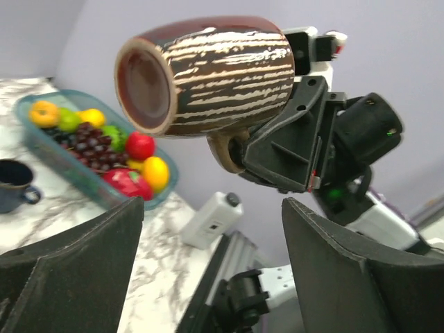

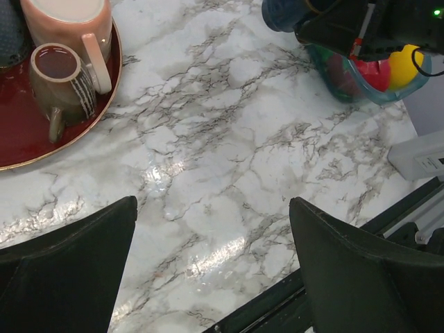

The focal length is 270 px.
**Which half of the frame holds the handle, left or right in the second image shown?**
Left.

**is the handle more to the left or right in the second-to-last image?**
Left.

